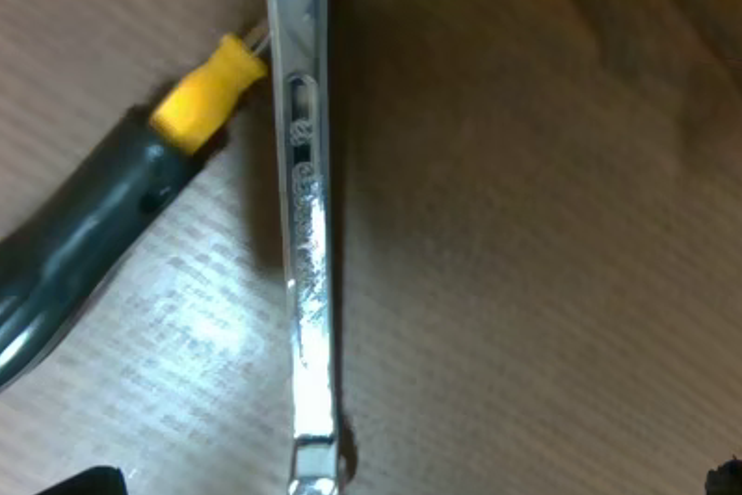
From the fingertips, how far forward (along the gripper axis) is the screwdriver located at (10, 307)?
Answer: 3.9 cm more.
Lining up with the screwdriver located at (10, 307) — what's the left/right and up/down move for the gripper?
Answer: Jog 8.6 cm left and 1.1 cm up.
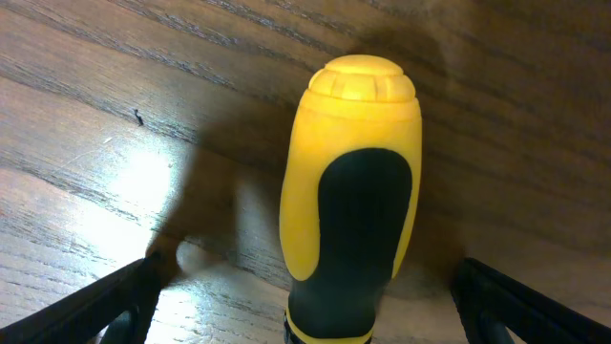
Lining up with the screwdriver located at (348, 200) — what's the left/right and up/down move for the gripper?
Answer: Jog 0.9 cm right and 4.0 cm up.
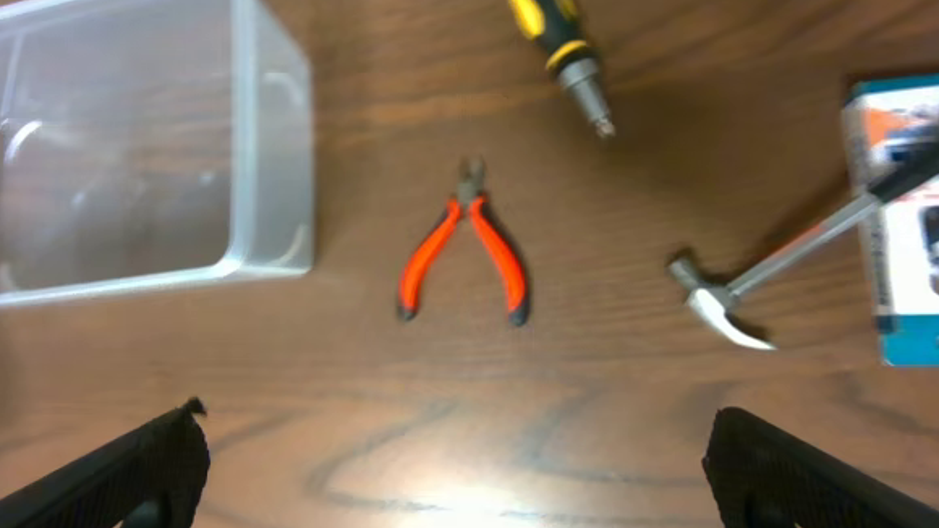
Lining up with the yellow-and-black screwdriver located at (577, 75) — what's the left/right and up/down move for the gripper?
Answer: Jog 7.3 cm right and 4.1 cm up.
